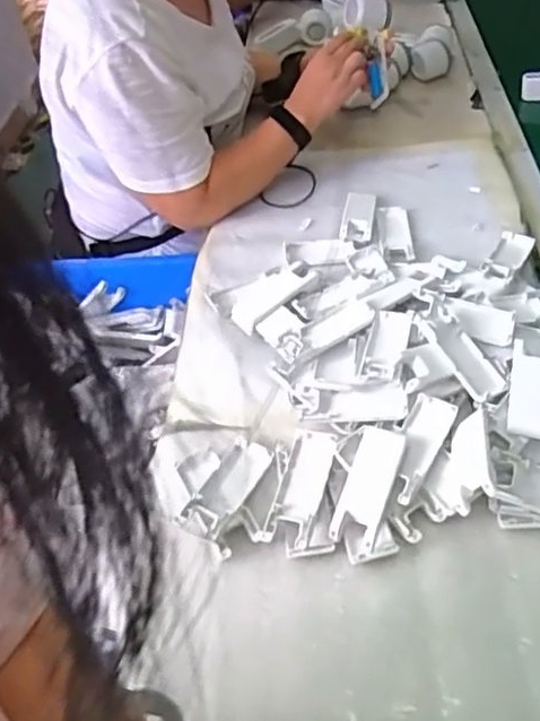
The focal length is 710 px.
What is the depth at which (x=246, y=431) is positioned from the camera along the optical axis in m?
0.681

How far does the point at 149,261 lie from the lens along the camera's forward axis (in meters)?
0.964

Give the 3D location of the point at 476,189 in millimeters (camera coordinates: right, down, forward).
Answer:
(271, -225, 893)

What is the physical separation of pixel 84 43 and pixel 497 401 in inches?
23.11

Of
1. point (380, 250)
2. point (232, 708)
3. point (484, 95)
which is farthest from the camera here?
point (484, 95)

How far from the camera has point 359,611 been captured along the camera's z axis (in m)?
0.573

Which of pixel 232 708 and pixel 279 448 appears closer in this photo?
pixel 232 708

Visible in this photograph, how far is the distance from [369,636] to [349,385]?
213 millimetres

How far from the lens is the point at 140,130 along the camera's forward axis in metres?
0.840

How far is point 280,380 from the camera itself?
2.282 ft

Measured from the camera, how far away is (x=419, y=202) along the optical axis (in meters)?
0.909

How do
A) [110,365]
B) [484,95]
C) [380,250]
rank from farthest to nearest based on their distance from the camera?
[484,95] → [110,365] → [380,250]

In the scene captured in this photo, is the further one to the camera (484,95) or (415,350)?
(484,95)

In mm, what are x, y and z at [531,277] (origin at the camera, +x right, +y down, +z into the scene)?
(293, -93, 771)

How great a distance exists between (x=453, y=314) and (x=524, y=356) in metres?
0.079

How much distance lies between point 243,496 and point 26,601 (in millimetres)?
268

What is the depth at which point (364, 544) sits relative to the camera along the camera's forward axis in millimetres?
599

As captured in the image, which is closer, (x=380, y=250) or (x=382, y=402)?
(x=382, y=402)

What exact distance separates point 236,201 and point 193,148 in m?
0.090

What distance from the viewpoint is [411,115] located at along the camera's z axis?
1.057 meters

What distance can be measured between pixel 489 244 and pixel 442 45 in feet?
1.619

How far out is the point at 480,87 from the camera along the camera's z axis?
1083mm

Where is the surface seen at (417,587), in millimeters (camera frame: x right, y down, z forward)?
(116, 172, 575)
